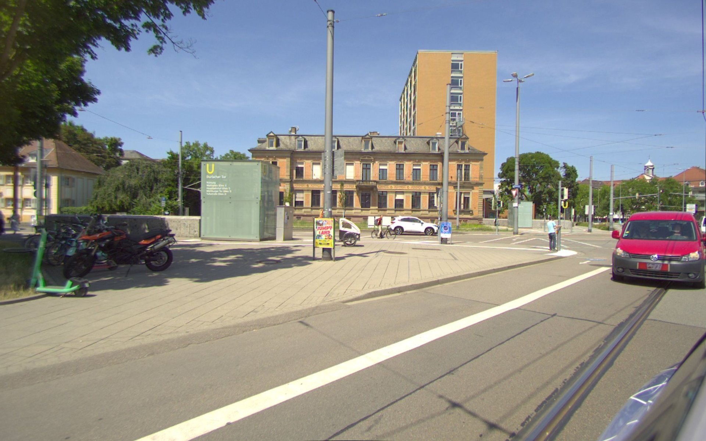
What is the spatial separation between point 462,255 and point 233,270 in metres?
8.08

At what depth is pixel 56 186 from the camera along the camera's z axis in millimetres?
51660

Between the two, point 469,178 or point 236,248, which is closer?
point 236,248

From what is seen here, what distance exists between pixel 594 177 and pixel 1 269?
60.8 metres

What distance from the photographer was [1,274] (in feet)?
24.4

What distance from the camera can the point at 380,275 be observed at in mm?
8603

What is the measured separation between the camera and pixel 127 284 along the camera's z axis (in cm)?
717

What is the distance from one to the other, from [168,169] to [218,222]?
141 feet

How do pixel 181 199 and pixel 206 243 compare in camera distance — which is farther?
pixel 181 199

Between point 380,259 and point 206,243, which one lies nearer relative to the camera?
point 380,259

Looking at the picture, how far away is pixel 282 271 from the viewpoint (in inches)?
351

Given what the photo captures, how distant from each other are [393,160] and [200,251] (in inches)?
1802

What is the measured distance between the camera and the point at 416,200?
6237 cm

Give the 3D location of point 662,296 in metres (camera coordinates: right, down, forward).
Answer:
(6.43, 1.57, 7.47)

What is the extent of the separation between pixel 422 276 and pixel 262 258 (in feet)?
17.0

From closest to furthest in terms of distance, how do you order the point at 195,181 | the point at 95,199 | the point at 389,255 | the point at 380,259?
the point at 380,259
the point at 389,255
the point at 195,181
the point at 95,199

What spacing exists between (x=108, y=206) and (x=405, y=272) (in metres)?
54.4

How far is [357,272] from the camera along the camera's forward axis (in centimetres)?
899

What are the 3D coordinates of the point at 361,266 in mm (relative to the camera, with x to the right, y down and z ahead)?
(354, 1293, 9829)

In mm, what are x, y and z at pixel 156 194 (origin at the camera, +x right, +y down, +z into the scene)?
(-27469, -3001, 52385)

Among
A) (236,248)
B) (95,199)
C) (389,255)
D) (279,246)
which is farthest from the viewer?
(95,199)

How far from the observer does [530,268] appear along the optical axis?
11156mm

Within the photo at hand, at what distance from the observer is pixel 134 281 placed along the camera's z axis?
745 centimetres
